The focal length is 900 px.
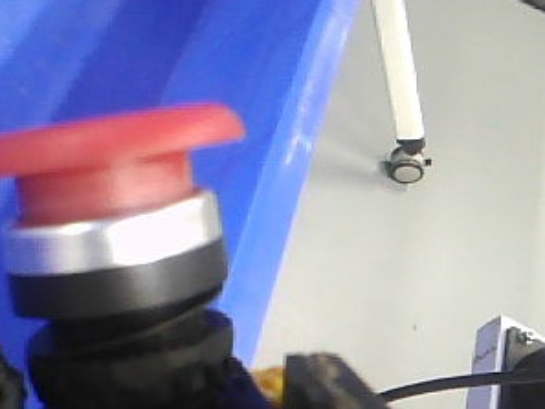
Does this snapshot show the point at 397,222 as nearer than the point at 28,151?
No

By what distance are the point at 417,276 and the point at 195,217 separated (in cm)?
158.3

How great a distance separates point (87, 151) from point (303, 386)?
0.037m

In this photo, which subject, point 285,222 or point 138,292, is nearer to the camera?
point 138,292

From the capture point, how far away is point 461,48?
2070 millimetres

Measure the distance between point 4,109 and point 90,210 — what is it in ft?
1.154

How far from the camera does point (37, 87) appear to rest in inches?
17.86

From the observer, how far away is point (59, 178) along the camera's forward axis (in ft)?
0.348

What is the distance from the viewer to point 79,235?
0.104m

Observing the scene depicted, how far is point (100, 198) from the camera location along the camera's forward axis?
10.6 cm

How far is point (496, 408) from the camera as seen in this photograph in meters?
0.522

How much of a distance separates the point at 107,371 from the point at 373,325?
4.837 ft

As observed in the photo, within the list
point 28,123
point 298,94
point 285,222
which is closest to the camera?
point 285,222

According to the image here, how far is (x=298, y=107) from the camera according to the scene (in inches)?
11.98

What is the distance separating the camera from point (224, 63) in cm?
42.4

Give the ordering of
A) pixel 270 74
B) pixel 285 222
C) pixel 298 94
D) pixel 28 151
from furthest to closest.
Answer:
pixel 270 74 > pixel 298 94 > pixel 285 222 > pixel 28 151

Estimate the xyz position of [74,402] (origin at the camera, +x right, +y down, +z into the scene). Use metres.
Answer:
(-0.024, 0.024, 0.108)

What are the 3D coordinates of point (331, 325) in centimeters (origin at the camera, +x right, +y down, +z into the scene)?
(9.5, 20.0, 150.9)

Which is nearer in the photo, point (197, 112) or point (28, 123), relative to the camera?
point (197, 112)

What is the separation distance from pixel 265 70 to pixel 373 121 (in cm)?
147.9

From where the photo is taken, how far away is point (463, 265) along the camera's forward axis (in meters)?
1.737

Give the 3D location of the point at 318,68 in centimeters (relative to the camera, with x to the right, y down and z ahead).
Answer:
(1.6, -4.7, 31.9)

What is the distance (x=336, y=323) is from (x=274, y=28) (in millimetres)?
1173
